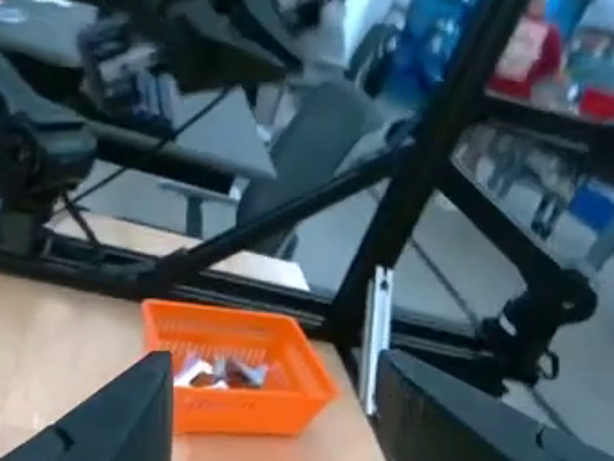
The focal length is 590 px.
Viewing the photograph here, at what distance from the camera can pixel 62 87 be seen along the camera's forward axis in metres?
0.78

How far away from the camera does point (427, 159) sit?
23.33 inches

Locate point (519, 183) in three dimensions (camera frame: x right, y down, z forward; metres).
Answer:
(1.783, -0.391, 5.374)

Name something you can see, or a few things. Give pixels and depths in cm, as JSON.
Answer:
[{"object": "orange basket", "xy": [232, 411], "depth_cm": 45.0}]

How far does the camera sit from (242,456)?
0.45 meters

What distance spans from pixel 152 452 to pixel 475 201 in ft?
2.15

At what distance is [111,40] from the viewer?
0.35 meters

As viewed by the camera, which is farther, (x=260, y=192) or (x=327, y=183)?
(x=260, y=192)

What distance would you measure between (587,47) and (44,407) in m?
5.00

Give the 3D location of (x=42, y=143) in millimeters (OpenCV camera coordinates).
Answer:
(-235, -78, 495)

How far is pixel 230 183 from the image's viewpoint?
927 millimetres

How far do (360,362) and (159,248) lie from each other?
0.868ft

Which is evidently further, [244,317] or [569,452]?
[244,317]

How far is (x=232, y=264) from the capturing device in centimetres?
73.4

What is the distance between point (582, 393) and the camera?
2918 mm

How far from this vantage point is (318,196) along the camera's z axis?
0.59m

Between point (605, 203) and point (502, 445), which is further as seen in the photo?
point (605, 203)

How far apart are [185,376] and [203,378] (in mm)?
18
